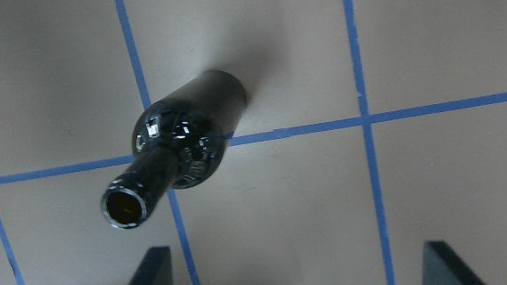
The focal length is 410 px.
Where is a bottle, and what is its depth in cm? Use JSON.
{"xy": [183, 132], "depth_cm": 29.8}
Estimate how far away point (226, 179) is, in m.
0.488
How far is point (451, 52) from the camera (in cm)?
42.9
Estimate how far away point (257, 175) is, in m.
0.483
